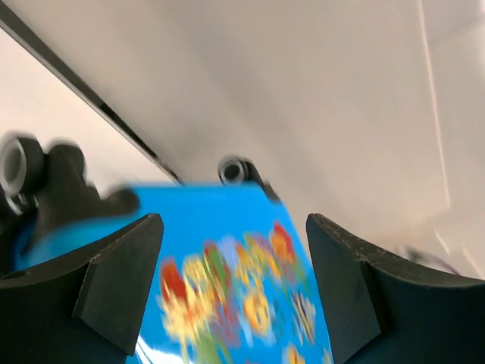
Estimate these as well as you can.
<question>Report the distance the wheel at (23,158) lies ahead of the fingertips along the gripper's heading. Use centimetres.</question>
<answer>Around 9.5 centimetres.</answer>
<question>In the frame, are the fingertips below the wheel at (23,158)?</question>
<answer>Yes.</answer>
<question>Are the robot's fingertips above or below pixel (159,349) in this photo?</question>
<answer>Above.</answer>
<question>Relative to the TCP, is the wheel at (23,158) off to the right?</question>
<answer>No.</answer>
